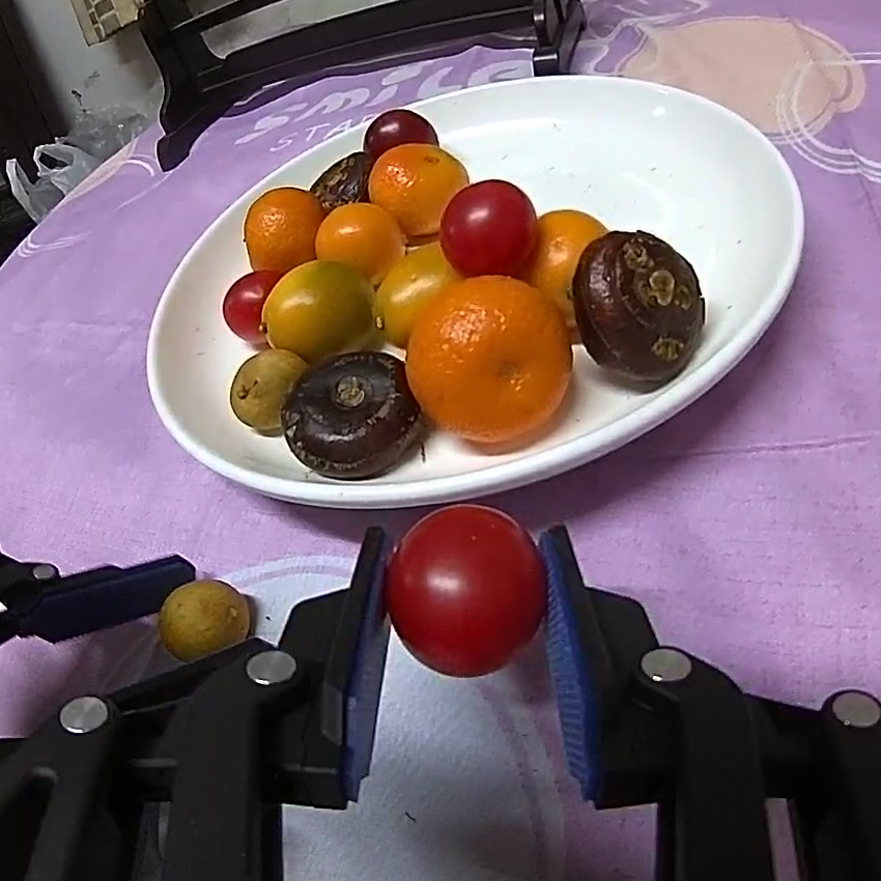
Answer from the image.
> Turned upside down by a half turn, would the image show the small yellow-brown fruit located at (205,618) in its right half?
Yes.
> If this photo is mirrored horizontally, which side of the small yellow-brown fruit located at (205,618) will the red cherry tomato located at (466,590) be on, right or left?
Left.
